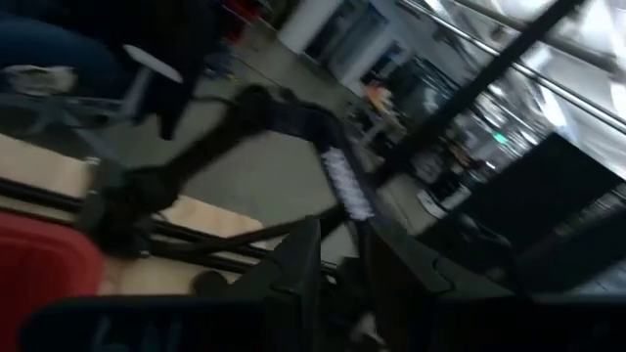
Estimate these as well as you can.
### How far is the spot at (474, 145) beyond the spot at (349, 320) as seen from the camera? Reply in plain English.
It's 491 centimeters farther away.

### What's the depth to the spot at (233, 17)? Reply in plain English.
366 centimeters or so.

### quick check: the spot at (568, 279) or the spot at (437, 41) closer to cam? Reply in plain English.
the spot at (568, 279)

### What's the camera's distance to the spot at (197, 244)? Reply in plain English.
64 centimeters or so.

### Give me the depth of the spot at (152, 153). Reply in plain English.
About 214 centimeters.

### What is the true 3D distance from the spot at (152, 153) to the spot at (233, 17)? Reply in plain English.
About 229 centimeters.

